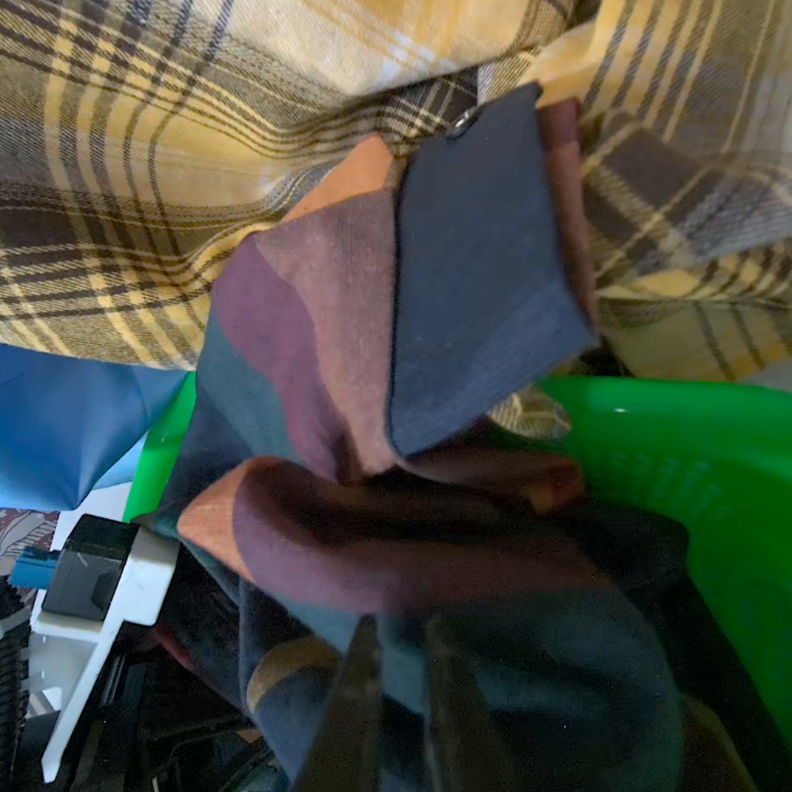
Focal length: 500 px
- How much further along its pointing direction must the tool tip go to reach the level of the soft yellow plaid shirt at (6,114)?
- 15 cm
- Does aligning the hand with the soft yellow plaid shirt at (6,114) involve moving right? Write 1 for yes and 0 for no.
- 0
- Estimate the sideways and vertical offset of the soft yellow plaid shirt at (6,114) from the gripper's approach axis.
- left: 15 cm, up: 8 cm
